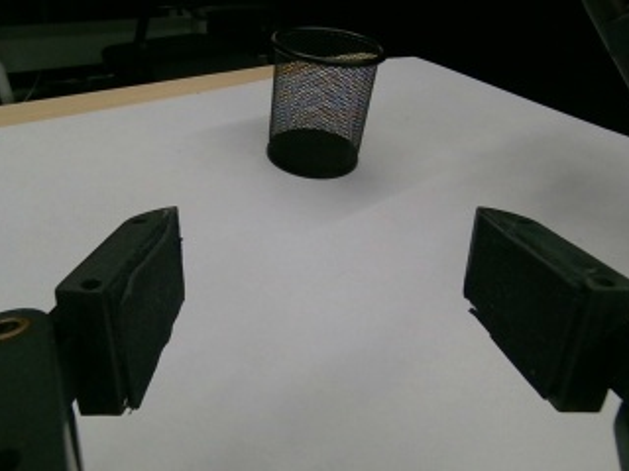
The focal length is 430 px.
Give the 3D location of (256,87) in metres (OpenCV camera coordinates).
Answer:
(-0.070, -0.177, 0.507)

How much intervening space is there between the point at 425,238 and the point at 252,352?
0.161m

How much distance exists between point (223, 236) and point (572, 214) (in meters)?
0.295

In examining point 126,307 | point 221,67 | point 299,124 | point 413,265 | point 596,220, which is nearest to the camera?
point 126,307

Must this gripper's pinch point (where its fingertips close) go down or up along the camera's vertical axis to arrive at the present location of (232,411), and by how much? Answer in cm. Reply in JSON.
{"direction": "down", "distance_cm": 7.9}

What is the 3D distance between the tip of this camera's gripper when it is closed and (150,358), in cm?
5.3

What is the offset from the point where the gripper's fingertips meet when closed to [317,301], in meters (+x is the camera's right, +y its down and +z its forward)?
(-0.004, 0.037, 0.142)

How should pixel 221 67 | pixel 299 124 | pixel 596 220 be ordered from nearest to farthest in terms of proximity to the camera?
1. pixel 299 124
2. pixel 596 220
3. pixel 221 67

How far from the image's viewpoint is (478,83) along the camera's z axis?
0.631 metres

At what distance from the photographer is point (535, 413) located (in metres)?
0.216

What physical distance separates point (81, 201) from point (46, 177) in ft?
0.146

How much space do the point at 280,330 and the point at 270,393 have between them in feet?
0.126

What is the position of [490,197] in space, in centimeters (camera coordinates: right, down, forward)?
(15.2, -3.3, 37.6)

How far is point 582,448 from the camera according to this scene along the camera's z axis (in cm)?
20.4

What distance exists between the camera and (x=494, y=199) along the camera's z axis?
0.375 metres

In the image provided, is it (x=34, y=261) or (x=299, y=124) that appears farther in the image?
(x=299, y=124)

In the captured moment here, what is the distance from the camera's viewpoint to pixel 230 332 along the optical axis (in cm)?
22.7

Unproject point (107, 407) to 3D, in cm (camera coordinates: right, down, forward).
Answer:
(-3.7, 3.1, 7.4)

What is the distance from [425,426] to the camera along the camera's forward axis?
7.94 inches

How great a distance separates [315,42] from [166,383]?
291 mm

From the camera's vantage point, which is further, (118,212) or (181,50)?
(181,50)

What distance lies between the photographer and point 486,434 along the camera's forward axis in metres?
0.203

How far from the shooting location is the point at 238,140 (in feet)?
1.303

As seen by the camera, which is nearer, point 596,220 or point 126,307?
point 126,307

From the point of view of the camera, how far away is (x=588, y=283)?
7.3 centimetres

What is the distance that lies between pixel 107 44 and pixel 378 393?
169.1 centimetres

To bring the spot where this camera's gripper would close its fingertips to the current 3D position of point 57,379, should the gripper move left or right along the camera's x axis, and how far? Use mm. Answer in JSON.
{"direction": "left", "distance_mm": 41}
